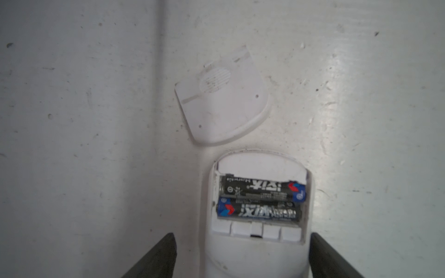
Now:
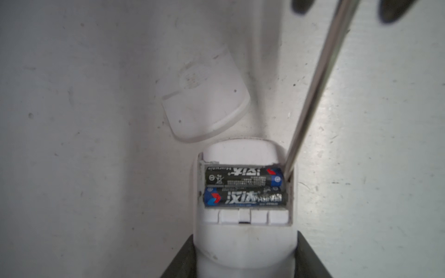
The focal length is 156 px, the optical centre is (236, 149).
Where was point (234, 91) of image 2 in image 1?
[256, 96]
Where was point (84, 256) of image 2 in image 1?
[103, 255]
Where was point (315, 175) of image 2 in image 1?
[336, 183]
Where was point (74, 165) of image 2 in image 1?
[92, 166]
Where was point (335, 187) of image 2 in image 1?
[355, 195]
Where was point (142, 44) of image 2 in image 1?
[161, 46]
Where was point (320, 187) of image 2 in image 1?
[340, 195]
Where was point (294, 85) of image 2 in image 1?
[317, 90]
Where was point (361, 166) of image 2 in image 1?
[383, 175]
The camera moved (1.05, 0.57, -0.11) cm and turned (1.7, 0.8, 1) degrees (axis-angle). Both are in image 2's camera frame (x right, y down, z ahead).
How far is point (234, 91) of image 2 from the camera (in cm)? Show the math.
Match in image 1: (256, 96)
Lens distortion: small
Without the rotation = (256, 96) rotated by (-1.7, -0.8, -1) degrees = (253, 101)
Disparity in x = 253 - 234 = 19 px
Pixels from centre = 253 - 236 = 17 px
Depth = (focal length * move right - pixels from centre * move ahead) / disparity = (156 * 1.05 - 17 * (-0.11)) / 19 = (163.8 - (-1.87)) / 19 = 165.67 / 19 = 8.7 cm
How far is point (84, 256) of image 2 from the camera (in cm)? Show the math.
Match in image 1: (103, 255)
Lens distortion: small, but non-square pixels can throw off triangulation
Estimated depth ≈ 10.6 cm
